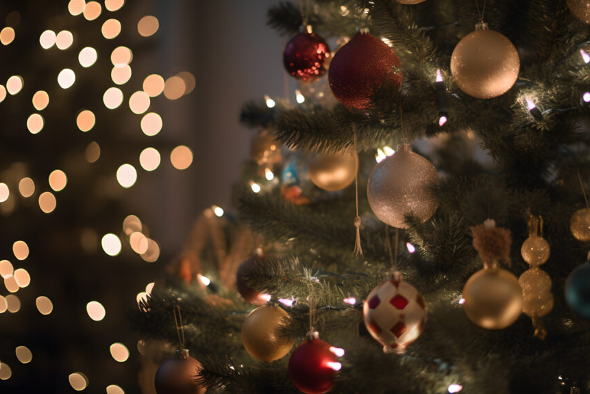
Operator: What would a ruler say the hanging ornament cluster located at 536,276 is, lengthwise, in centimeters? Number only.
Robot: 12
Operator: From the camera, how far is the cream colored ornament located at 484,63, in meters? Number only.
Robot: 0.73
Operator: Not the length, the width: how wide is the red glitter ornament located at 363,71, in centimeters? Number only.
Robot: 7
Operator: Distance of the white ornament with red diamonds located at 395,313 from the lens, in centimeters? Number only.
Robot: 69
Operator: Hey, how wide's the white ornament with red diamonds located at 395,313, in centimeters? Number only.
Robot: 6
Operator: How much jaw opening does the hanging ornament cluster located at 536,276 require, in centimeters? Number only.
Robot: 3
